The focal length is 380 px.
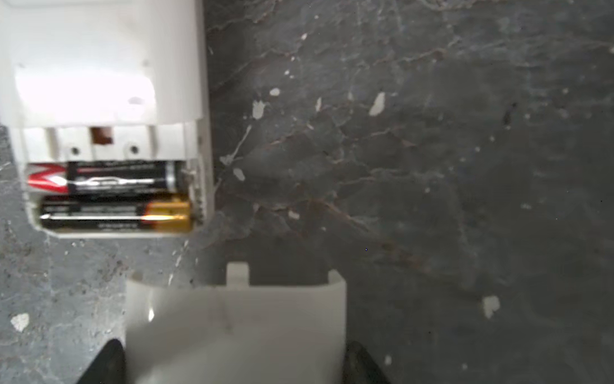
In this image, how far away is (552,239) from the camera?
12.1 cm

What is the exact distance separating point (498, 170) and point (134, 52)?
4.09 inches

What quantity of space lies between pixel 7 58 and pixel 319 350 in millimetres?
97

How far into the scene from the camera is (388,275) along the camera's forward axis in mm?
123

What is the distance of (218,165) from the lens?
0.395ft

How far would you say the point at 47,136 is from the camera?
0.08 meters

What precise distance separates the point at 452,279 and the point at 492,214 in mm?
21

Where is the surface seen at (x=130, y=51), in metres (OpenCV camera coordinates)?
(-0.040, -0.030, 0.076)

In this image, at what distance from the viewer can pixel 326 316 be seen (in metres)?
0.09

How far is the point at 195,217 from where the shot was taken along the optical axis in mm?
100

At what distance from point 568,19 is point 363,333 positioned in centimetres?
10.3

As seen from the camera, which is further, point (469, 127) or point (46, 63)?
point (469, 127)

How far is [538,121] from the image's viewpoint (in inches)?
4.64

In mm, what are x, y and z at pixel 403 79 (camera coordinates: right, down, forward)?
(28, -32, 117)

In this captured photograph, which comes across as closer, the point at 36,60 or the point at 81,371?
the point at 36,60

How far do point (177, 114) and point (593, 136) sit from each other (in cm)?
11.3

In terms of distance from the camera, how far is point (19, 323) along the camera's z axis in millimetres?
127

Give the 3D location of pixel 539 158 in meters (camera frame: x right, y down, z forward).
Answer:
(0.063, -0.010, 0.119)

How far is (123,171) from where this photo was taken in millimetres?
90

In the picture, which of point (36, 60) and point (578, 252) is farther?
point (578, 252)

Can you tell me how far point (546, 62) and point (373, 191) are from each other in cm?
5.8
